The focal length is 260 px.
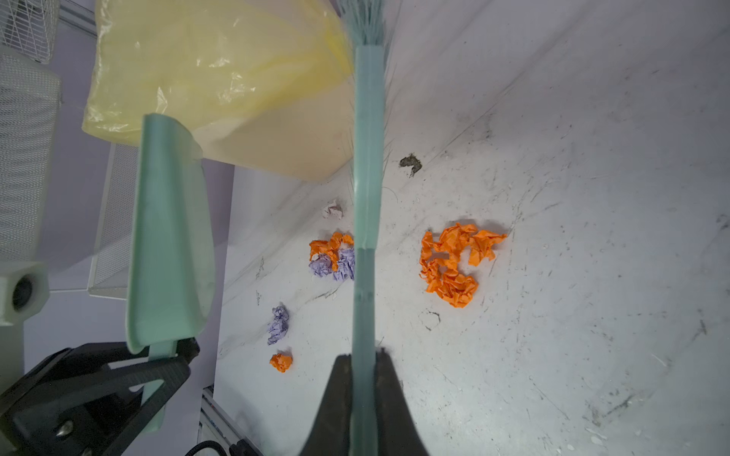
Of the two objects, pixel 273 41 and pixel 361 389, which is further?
pixel 273 41

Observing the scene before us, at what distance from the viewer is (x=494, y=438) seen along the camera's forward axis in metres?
0.225

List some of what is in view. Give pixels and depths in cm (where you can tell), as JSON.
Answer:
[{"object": "table", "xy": [592, 236], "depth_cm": 19.8}, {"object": "brush", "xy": [368, 158]}]

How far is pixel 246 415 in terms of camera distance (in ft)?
1.625

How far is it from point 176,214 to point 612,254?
29.0cm

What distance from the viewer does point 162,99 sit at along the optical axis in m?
0.206

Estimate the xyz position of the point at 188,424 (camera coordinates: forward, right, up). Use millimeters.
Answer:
(638, -430, -476)

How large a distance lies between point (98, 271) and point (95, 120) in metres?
0.434

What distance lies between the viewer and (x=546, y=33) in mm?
234

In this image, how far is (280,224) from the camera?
49.3 centimetres

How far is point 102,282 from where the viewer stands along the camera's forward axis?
1.597 ft

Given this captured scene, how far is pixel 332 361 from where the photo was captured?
0.362m

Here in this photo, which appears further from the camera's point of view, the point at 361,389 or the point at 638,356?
the point at 638,356

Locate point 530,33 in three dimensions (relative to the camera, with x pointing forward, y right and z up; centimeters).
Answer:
(24.3, 16.2, 16.6)

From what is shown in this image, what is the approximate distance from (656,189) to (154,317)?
12.78 inches

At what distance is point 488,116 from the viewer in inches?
10.25

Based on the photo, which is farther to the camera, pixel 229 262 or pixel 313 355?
pixel 229 262

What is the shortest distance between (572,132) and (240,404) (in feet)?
2.167
